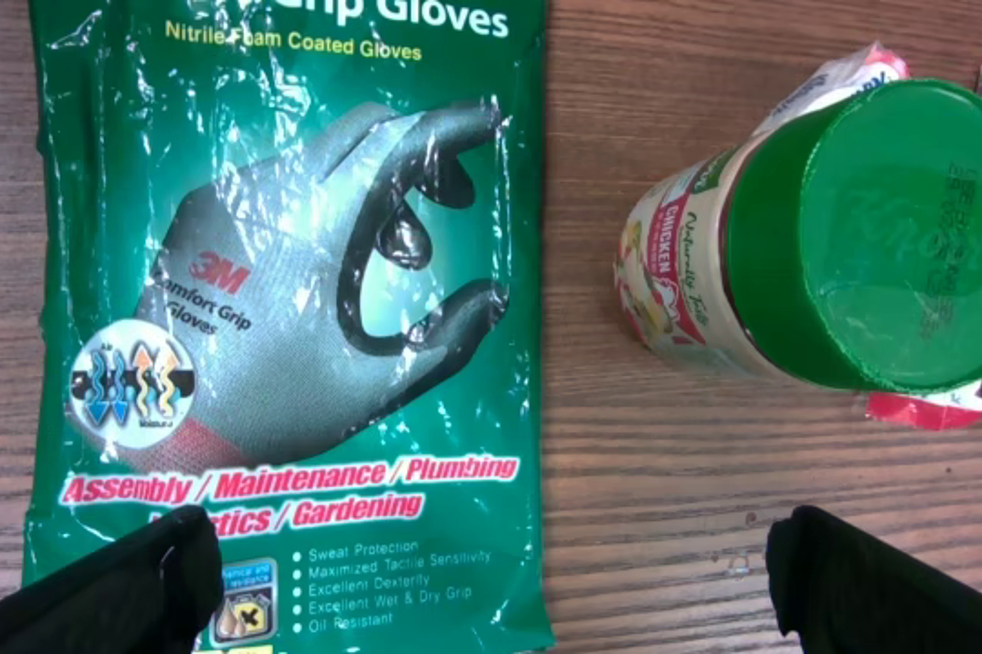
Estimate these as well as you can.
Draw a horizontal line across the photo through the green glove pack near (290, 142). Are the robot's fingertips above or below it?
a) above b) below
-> b
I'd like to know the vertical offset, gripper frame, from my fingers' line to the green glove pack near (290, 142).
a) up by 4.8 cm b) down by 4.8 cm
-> a
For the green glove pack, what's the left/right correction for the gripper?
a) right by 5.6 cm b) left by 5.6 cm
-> b
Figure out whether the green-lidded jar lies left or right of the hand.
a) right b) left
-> a
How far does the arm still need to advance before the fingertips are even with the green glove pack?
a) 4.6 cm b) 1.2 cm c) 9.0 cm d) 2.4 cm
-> c
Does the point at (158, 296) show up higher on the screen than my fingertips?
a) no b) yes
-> b
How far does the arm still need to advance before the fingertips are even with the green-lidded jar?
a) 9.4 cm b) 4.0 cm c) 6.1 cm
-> b
